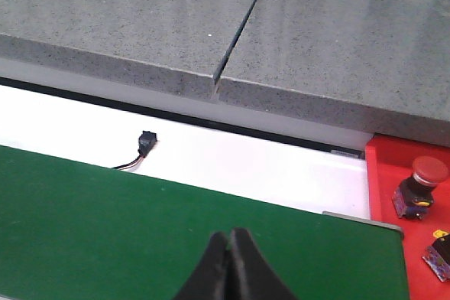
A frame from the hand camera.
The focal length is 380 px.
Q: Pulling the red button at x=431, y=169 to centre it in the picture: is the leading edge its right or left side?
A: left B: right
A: A
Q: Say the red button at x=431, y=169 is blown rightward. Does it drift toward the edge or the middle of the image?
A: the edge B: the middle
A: A
